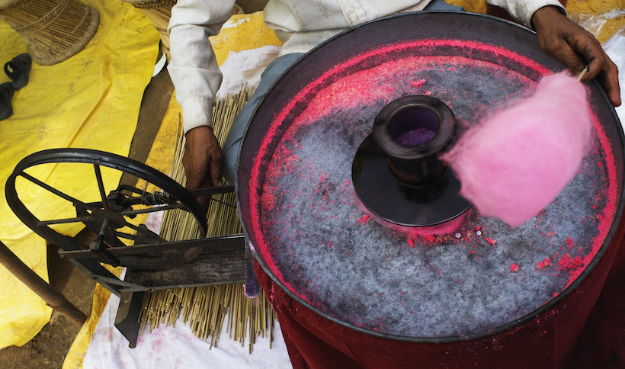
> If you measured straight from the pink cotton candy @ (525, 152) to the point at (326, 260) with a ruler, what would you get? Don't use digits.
thirty centimetres
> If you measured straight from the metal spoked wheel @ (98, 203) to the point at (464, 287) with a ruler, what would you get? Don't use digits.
seventy-one centimetres
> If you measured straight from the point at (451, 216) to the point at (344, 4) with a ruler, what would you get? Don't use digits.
fifty-eight centimetres
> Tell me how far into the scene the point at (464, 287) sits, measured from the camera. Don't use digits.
seventy-five centimetres
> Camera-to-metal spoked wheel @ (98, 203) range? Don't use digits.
one hundred twelve centimetres
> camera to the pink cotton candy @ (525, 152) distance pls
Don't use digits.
seventy-nine centimetres
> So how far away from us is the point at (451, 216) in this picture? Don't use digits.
seventy-seven centimetres
